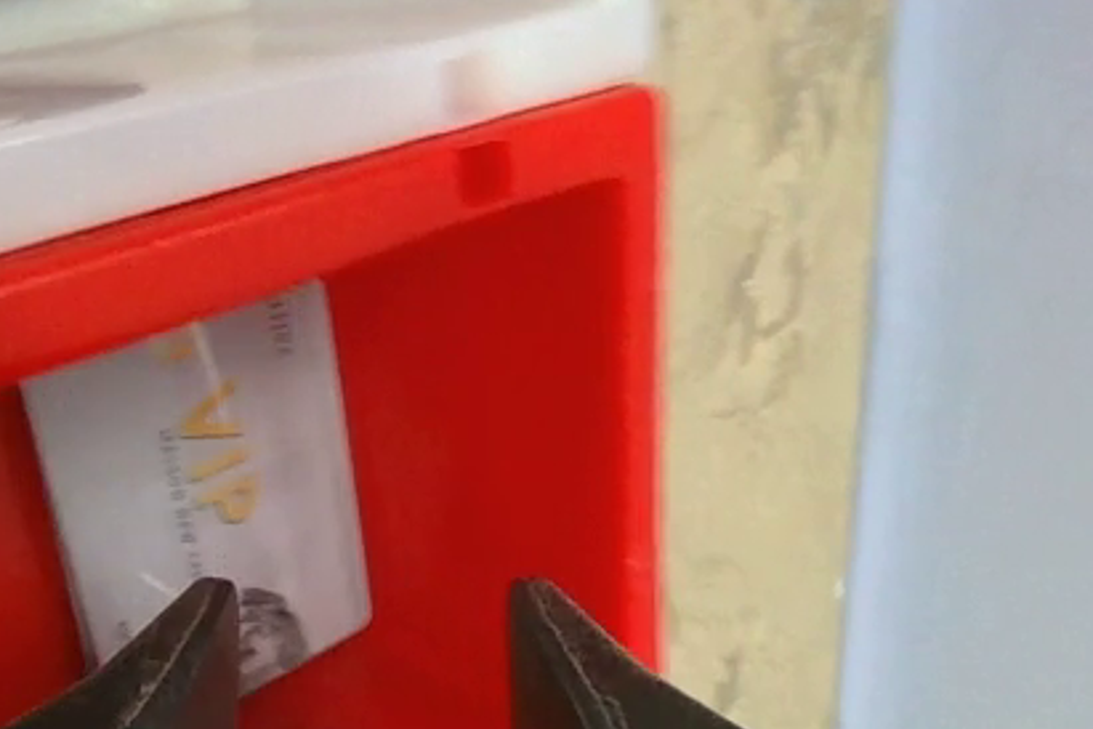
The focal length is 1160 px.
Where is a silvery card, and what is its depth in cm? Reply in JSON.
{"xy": [192, 421], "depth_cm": 19.9}
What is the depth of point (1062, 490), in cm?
36.5
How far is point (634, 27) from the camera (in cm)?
14.3
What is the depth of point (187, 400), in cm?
19.6
